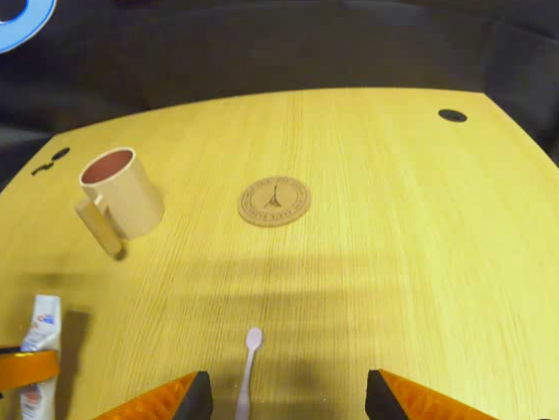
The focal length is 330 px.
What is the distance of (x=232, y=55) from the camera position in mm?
572

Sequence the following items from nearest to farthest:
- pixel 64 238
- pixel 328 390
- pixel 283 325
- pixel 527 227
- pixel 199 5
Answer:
pixel 328 390
pixel 283 325
pixel 527 227
pixel 64 238
pixel 199 5

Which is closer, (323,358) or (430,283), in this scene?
(323,358)

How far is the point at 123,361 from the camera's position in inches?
10.13

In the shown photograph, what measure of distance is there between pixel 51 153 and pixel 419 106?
84.1 cm

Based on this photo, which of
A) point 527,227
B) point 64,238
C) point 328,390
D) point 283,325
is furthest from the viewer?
point 64,238

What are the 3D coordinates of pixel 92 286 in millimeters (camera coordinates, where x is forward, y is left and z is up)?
(337, 229, -102)

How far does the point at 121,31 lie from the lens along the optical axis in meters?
0.489

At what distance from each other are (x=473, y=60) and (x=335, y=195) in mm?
518

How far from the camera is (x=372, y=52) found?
22.03 inches

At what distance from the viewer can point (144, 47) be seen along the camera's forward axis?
1.749ft

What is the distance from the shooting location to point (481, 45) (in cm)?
50.1

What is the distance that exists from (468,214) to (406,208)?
0.079 meters

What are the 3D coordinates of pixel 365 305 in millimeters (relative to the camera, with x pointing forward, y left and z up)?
(277, -80, -98)

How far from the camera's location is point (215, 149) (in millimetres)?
522

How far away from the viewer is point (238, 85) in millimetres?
638

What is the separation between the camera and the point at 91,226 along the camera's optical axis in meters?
0.312

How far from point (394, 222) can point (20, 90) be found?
0.881m

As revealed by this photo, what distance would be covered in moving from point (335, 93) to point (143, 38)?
41.2 cm

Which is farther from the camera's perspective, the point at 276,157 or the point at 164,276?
the point at 276,157

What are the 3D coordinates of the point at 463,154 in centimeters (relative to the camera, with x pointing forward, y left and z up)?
(43.0, -28.0, 10.1)

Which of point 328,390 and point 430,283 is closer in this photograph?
point 328,390

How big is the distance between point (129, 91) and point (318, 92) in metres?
0.415
